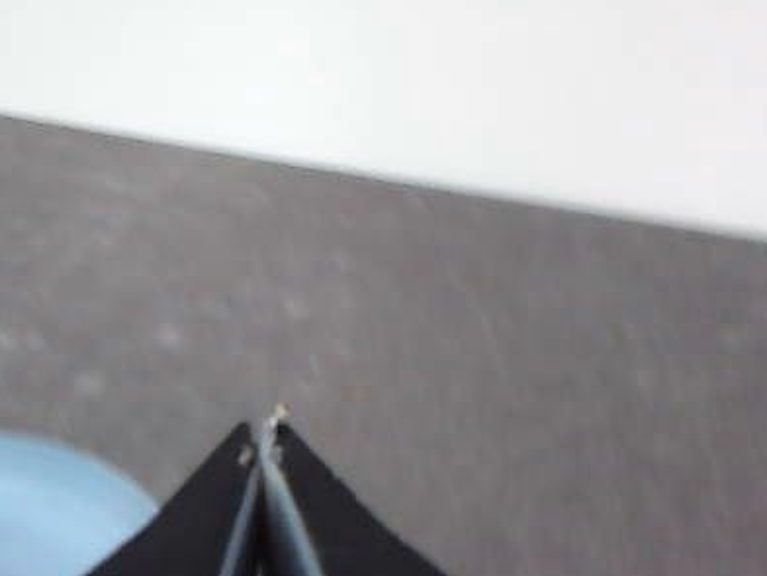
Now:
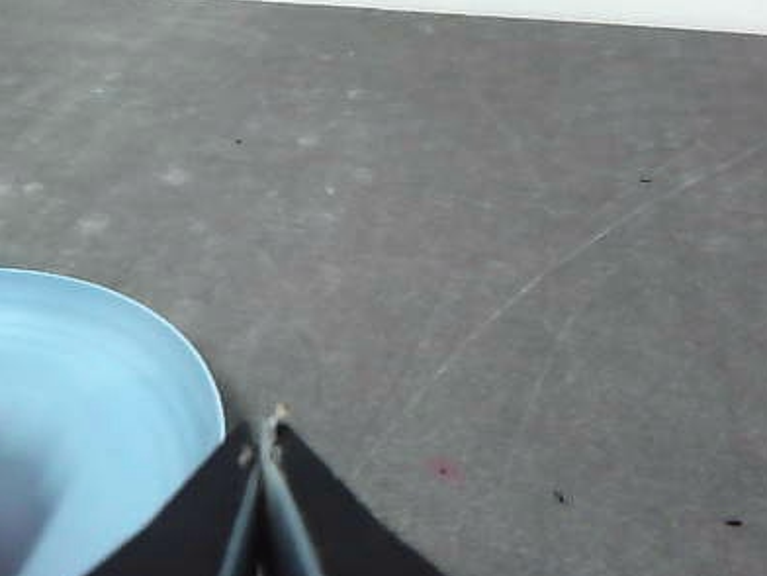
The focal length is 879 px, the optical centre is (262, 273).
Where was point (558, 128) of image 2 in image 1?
[526, 313]
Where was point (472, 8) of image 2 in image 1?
[455, 180]
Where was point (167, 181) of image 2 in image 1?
[162, 343]
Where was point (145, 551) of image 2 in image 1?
on the gripper
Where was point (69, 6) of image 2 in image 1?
[82, 149]
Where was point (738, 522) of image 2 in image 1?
out of view
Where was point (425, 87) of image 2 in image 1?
[407, 260]
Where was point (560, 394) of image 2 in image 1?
out of view
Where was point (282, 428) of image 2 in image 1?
on the gripper
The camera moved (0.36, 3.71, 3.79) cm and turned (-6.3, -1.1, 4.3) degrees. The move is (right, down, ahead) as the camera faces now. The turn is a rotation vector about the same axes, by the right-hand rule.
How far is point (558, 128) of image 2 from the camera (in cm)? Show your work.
Same point in image 1: (526, 313)
Lens distortion: small
Without the rotation = (526, 313) rotated by (6.3, 1.1, -4.3) degrees = (544, 196)
Disparity in y = 196 - 128 = 68 px
Pixels from centre = 196 - 273 = -77 px
Depth = (focal length * move down - pixels from centre * move ahead) / disparity = (879 * 3.71 - (-77) * 3.79) / 68 = (3261.09 - (-291.83)) / 68 = 3552.92 / 68 = 52.2 cm
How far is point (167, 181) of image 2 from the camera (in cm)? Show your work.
Same point in image 1: (162, 343)
Lens distortion: small
Without the rotation = (162, 343) rotated by (6.3, 1.1, -4.3) degrees = (181, 253)
Disparity in y = 253 - 181 = 72 px
Pixels from centre = 253 - 273 = -20 px
Depth = (focal length * move down - pixels from centre * move ahead) / disparity = (879 * 3.71 - (-20) * 3.79) / 72 = (3261.09 - (-75.8)) / 72 = 3336.89 / 72 = 46.3 cm
